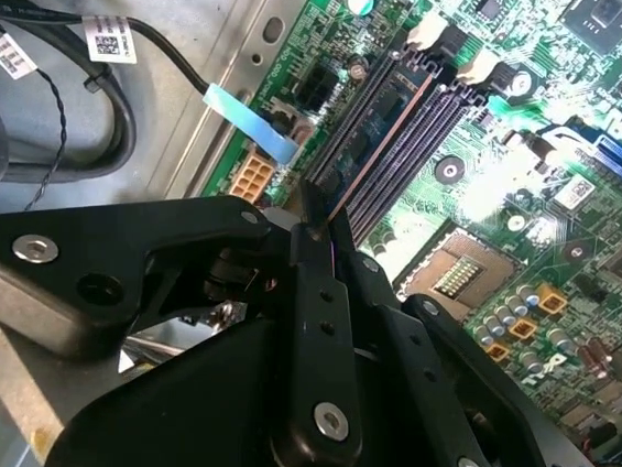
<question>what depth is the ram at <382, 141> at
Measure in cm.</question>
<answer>16.1 centimeters.</answer>
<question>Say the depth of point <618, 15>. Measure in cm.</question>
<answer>Point <618, 15> sits about 14.7 centimeters away.</answer>
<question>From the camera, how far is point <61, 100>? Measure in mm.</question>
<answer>It's roughly 165 millimeters from the lens.</answer>
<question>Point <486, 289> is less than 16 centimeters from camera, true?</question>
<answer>No.</answer>
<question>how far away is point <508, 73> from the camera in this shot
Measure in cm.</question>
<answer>It's 13.7 centimeters away.</answer>
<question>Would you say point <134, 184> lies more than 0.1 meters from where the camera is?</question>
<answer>Yes.</answer>
